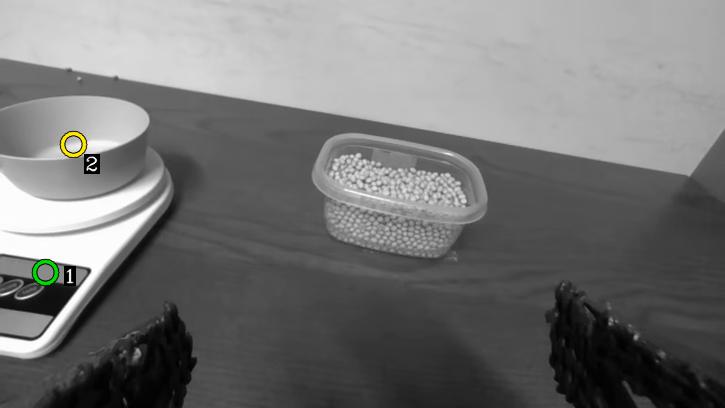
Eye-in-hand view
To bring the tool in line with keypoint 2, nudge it left.
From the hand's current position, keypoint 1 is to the left.
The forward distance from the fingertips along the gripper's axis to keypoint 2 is 27 cm.
